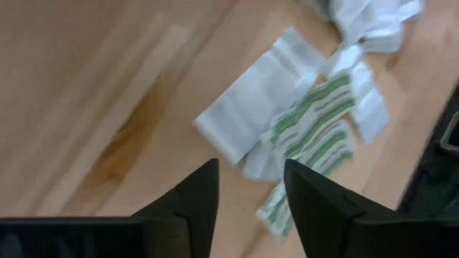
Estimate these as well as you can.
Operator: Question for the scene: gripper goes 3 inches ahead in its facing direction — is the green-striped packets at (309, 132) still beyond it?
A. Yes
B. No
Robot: B
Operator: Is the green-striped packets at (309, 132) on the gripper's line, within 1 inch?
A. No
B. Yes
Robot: A
